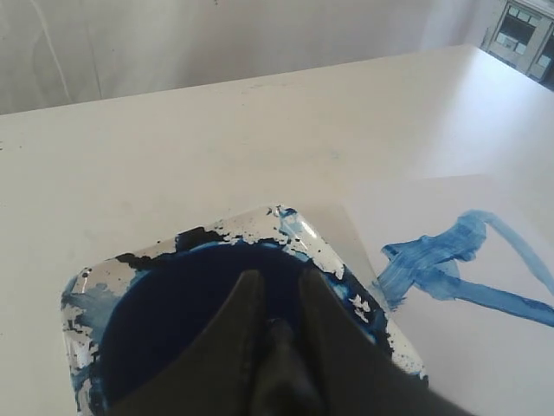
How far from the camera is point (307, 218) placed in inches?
18.40

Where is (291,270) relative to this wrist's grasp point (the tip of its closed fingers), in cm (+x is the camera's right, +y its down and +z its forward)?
(1.2, 4.7, 28.5)

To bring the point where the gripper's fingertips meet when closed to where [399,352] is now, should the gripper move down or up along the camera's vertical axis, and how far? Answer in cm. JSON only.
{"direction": "down", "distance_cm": 10.2}

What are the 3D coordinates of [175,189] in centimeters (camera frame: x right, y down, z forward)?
(-11.9, 0.1, 50.0)

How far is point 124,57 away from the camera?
2.180 feet

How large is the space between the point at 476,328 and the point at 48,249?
0.408 m

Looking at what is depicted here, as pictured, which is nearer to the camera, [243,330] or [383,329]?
[243,330]

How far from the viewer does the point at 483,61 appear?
2.759ft

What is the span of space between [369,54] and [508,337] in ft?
2.076

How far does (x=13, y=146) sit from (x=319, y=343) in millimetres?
577

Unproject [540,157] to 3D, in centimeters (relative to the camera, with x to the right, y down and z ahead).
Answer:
(36.8, -4.3, 60.0)

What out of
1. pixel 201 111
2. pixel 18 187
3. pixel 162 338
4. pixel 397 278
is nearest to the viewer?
pixel 162 338

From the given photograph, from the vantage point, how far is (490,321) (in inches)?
15.29

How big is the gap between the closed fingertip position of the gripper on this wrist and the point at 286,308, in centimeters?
26.4

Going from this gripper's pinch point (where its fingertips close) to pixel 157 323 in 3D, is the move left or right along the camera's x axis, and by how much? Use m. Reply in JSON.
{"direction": "left", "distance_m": 0.102}

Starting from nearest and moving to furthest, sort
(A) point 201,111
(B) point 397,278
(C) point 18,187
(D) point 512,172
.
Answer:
(B) point 397,278 → (C) point 18,187 → (D) point 512,172 → (A) point 201,111

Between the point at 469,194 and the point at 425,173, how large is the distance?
0.057m

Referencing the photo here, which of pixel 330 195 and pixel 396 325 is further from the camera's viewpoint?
pixel 330 195

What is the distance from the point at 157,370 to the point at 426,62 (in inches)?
28.45

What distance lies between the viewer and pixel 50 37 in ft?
1.988

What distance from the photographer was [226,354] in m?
0.076

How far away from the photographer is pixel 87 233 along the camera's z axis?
439mm

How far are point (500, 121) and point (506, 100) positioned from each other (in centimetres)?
7.7

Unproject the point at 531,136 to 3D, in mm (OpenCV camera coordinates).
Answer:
(380, -77, 641)

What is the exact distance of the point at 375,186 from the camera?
52.1cm

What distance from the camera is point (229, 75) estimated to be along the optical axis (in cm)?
76.0

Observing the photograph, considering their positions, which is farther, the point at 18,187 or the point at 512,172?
the point at 512,172
